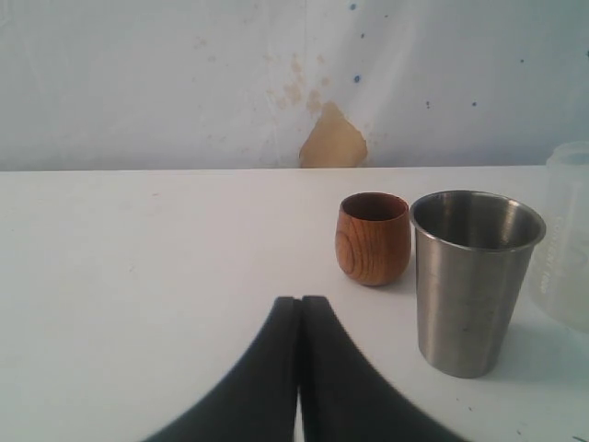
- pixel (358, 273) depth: 430 millimeters
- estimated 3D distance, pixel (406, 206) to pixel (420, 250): 113 millimeters
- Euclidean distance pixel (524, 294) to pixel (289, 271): 226 millimeters
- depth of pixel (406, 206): 424 millimeters
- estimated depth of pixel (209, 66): 688 millimeters
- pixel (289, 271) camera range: 473 millimeters
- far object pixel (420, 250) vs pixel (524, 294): Pixel (524, 294)
